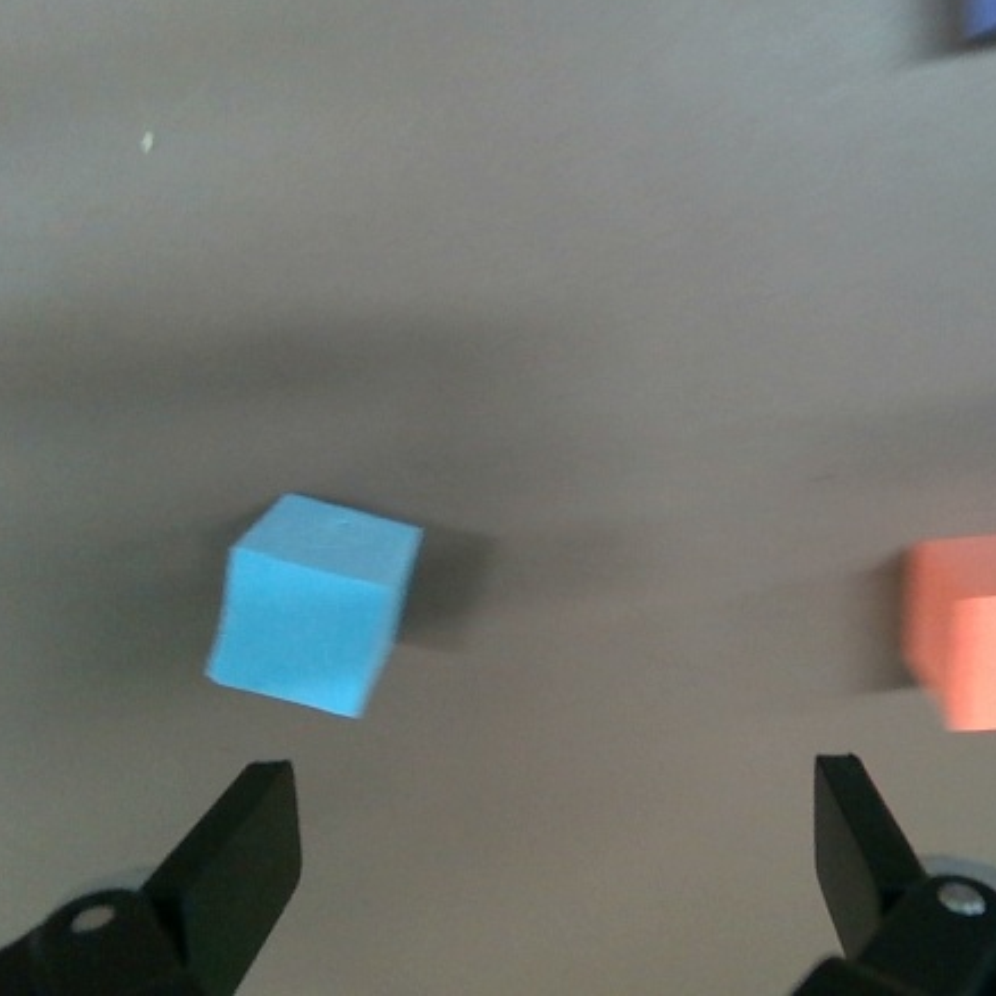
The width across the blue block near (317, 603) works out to 6 centimetres.
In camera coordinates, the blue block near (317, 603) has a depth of 32 centimetres.
